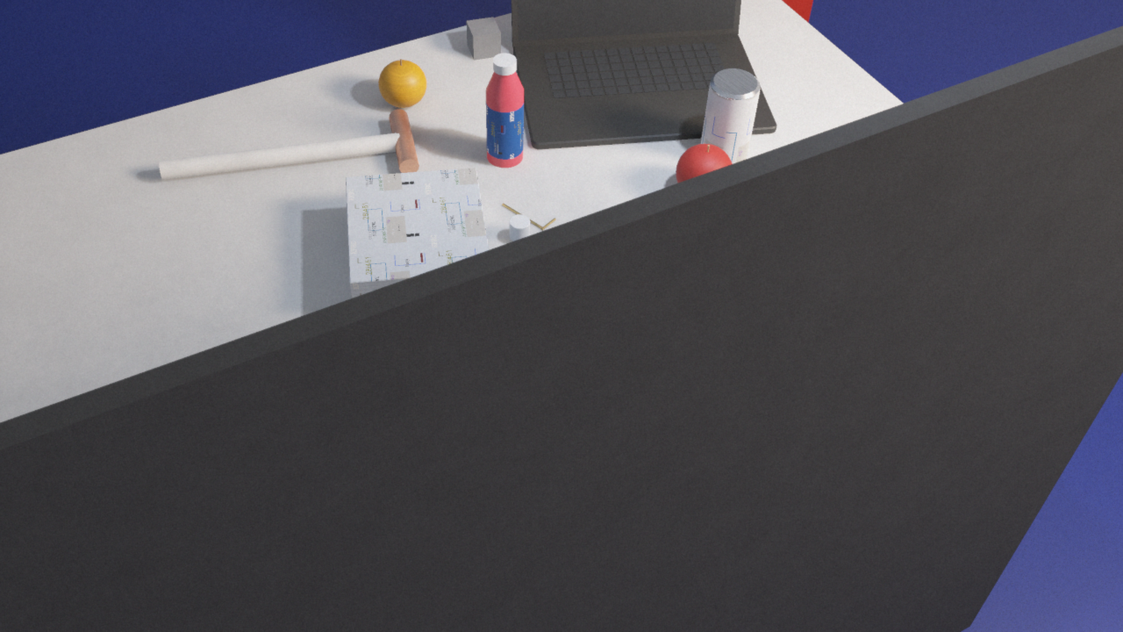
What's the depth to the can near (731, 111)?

1.54 m

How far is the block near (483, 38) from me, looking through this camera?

1.74 m

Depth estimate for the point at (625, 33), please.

1.78 m

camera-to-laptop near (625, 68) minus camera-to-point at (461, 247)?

0.33 m

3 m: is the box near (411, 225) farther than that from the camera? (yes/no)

no

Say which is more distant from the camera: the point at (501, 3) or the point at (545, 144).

the point at (501, 3)

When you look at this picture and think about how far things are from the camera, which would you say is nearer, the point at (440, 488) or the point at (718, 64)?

the point at (440, 488)

